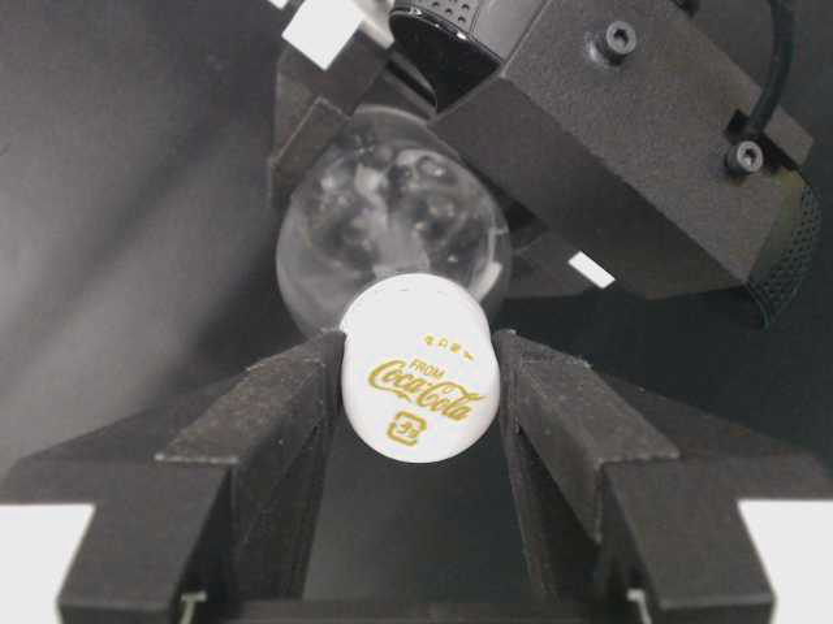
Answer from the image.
Input: Tell me the width of the cap in the real world.
Output: 2.8 cm.
Input: How far away does the cap sit from the point where this was shot?
Output: 14.9 cm.
